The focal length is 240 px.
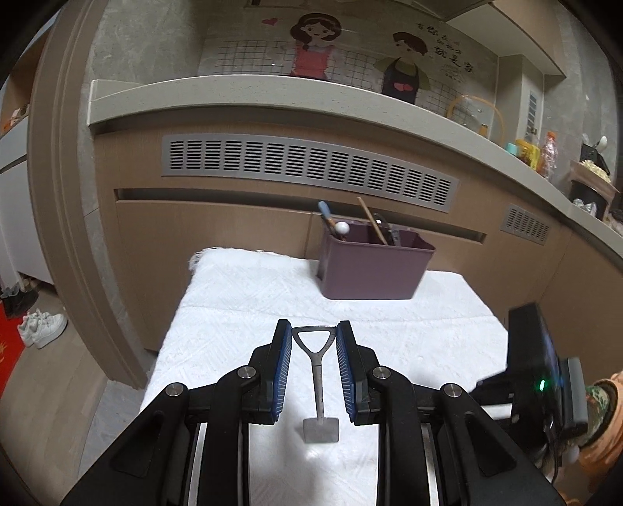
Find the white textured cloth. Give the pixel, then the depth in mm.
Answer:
(241, 296), 345 mm

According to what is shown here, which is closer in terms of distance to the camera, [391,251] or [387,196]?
[391,251]

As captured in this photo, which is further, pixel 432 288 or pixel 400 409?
pixel 432 288

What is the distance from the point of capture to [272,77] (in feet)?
0.939

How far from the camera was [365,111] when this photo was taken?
1.062 ft

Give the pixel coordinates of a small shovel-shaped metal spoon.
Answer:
(318, 393)

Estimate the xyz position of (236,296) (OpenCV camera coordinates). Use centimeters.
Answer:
(-11.3, 5.0, 34.1)

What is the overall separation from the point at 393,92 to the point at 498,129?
1.891ft

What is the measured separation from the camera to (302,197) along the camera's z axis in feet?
1.402

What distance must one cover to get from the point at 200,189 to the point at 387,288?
0.383 meters

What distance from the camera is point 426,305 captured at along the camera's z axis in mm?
400

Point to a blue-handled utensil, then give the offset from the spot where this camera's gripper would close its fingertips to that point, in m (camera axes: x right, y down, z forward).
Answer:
(325, 212), offset (0.020, -0.114, 0.238)

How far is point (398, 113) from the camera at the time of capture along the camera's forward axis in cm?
32.5

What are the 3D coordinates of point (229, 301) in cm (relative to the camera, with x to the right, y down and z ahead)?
(-12.0, 5.5, 33.0)

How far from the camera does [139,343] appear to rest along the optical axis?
59.3 centimetres

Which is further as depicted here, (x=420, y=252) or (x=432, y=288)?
(x=432, y=288)

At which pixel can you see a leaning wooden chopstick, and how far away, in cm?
(372, 220), 38.7 cm

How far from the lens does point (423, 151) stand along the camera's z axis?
38.3cm

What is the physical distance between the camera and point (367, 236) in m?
0.411

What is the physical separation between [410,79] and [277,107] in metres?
0.808

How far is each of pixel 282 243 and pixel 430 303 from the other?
309mm
